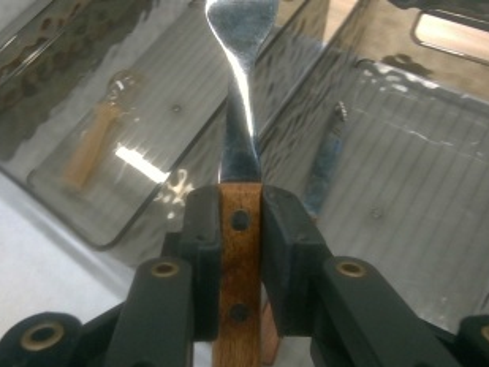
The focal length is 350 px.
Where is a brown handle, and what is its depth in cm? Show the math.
Position in the image: (84, 160)
Edges: (71, 185), (111, 104)
Apparent size = √((111 - 71)² + (185 - 104)²) = 90 px
Real size ≈ 7.9 cm
Depth = focal length × real size / apparent size = 350 × 7.9 / 90 = 30.7 cm
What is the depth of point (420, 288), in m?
0.216
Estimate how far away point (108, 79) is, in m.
0.325
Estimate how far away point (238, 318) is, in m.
0.085
